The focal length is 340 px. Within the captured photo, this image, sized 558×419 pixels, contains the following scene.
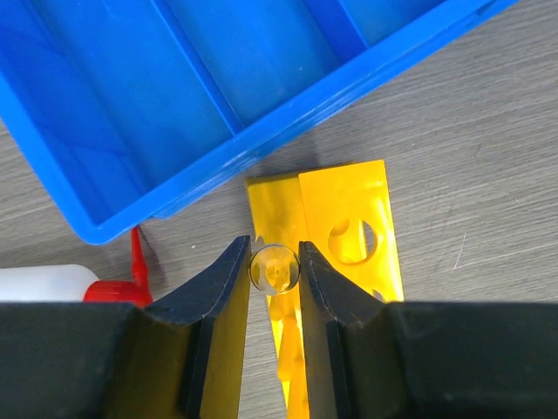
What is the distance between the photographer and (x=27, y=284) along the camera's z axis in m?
0.21

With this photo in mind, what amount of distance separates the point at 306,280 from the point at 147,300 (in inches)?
6.24

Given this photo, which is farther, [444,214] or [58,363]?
[444,214]

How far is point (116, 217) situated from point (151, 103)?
0.366 ft

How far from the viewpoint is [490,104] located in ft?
0.76

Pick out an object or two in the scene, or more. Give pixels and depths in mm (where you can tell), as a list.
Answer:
- blue bin [95,113]: 231 mm
- yellow rack [349,209]
- clear glass tube [275,271]

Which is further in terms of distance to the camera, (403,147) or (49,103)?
(403,147)

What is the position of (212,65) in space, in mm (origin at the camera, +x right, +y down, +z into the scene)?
(-48, -100, 237)

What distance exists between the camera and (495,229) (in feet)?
0.78

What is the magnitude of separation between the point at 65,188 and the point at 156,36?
0.14 metres

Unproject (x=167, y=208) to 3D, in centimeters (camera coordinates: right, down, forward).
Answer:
(-7.6, -0.1, 23.0)

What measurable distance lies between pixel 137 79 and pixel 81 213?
12.1cm

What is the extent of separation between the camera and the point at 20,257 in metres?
0.26

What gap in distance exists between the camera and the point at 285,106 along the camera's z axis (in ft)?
0.52

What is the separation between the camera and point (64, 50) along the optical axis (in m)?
0.24

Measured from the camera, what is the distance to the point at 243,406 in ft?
0.85

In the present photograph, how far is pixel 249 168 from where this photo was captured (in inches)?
9.64

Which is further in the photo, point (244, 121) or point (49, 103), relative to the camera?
point (244, 121)
